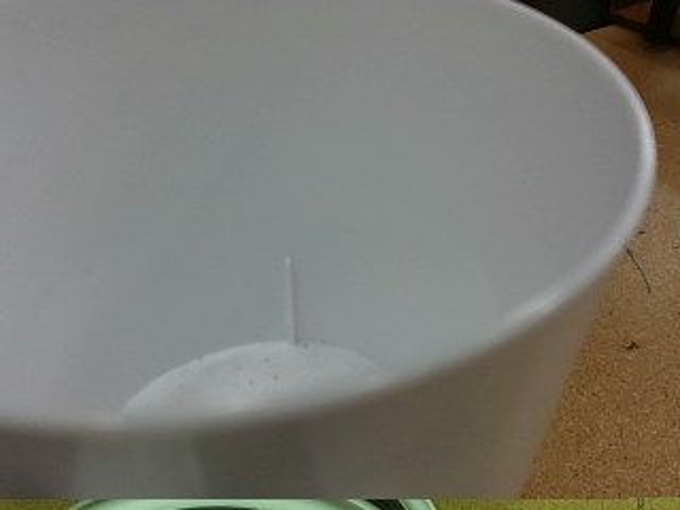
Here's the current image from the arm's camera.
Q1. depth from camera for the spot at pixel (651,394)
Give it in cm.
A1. approx. 35.3 cm

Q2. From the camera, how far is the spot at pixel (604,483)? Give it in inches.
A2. approx. 12.3 in

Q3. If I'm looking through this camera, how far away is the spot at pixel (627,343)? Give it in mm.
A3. approx. 382 mm

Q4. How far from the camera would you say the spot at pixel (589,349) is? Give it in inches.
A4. approx. 14.9 in

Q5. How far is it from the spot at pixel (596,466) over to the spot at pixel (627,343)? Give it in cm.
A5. approx. 9.1 cm

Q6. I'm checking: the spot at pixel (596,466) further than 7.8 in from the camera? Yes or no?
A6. yes

